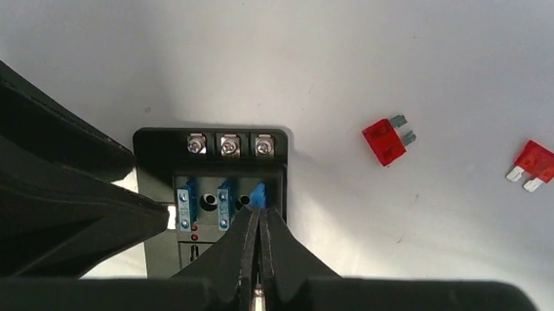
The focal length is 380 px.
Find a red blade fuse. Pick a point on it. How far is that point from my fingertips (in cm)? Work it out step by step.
Where the fingertips would meet: pixel (251, 214), depth ≈ 14.9 cm
Red blade fuse: pixel (537, 161), depth ≈ 16.3 cm
Forward = object depth - fingertip depth = 16.3 - 14.9 = 1.4 cm
Right of the fingertips ≈ 12.3 cm
Down from the fingertips ≈ -2.1 cm
Straight-line distance = √(forward² + right² + down²) = √(1.4² + 12.3² + (-2.1)²) = 12.6 cm
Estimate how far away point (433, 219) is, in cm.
17.8
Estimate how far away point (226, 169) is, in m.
0.168
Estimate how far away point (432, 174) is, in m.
0.172
